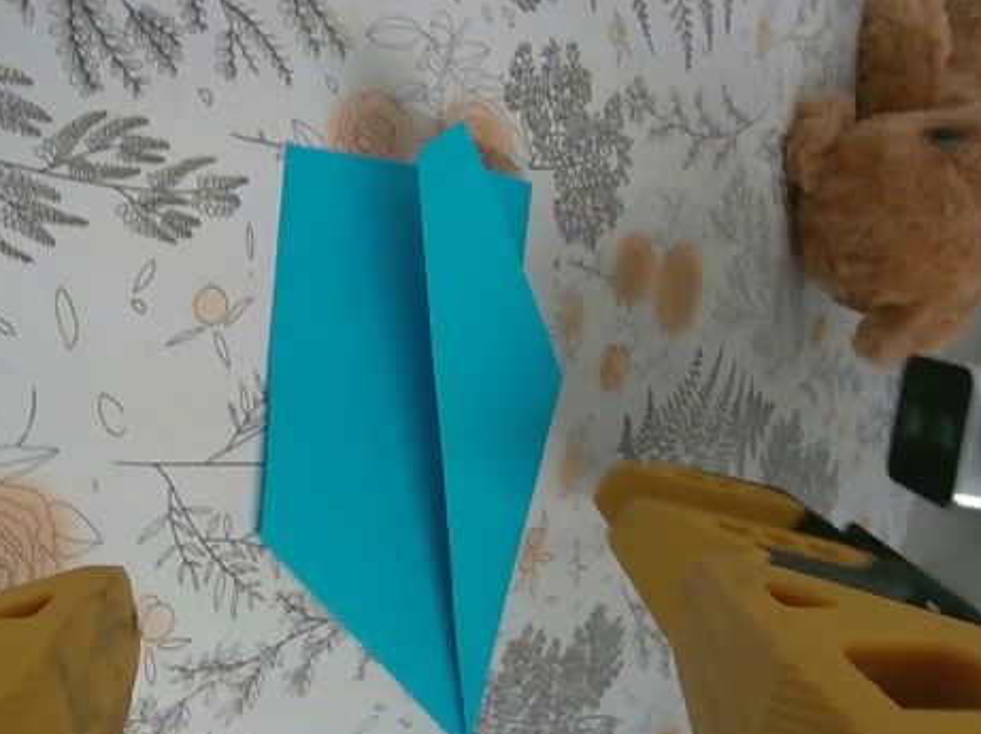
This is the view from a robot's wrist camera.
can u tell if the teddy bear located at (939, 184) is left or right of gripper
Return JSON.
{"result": "right"}

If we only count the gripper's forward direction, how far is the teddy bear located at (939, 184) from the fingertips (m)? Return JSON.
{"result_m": 0.300}

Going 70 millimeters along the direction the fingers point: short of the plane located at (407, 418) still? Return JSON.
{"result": true}

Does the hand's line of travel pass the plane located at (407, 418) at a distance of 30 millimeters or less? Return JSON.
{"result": false}

